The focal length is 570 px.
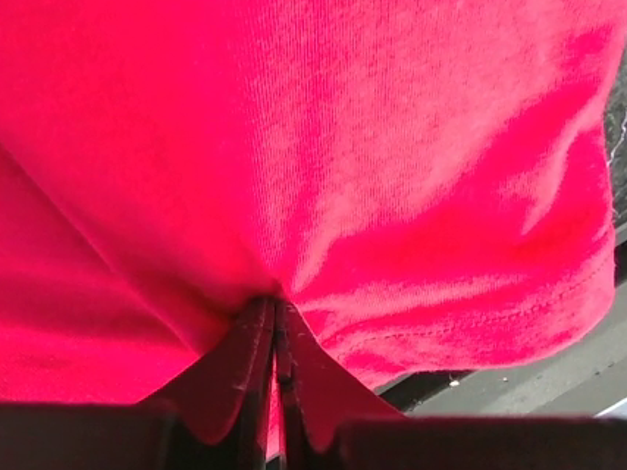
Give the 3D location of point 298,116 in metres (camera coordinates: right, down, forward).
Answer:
(-0.003, -0.022, 0.107)

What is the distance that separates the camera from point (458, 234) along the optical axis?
0.140 meters

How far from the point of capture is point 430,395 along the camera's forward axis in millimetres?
227

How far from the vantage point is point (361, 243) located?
135 millimetres

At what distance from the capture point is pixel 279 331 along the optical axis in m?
0.119

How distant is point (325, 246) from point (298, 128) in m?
0.033

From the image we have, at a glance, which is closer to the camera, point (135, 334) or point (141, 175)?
point (141, 175)

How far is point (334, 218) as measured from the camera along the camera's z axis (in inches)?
5.03

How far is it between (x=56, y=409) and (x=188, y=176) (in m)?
0.077

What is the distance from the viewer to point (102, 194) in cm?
10.3

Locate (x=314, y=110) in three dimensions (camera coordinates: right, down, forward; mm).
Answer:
(0, -23, 108)

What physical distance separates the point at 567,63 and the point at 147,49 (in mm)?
86

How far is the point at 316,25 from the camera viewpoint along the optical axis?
0.097 m

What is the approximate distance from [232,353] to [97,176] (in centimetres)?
4.0

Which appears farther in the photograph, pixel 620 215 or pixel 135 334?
pixel 620 215

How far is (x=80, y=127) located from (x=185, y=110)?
0.018m

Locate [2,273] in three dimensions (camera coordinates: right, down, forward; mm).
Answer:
(-62, 8, 109)

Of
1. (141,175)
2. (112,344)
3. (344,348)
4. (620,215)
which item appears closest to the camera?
(141,175)

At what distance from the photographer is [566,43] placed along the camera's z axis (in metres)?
0.119

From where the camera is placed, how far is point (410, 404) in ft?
0.746

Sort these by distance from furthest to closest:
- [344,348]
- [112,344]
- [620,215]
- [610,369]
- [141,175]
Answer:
[610,369] → [620,215] → [344,348] → [112,344] → [141,175]

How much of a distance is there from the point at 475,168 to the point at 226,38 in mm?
66

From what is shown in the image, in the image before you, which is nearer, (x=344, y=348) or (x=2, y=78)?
(x=2, y=78)
